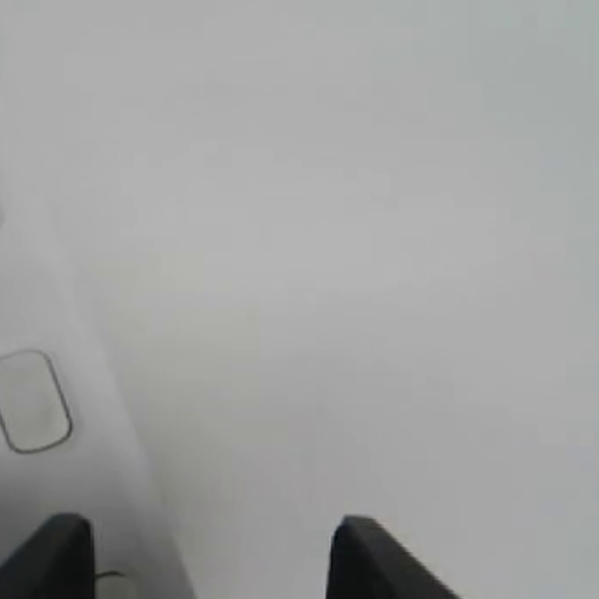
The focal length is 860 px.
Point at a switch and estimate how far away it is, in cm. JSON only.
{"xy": [23, 383], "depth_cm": 15.3}
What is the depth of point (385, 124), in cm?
20.3
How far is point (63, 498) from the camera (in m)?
0.148
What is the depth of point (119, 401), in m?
0.156
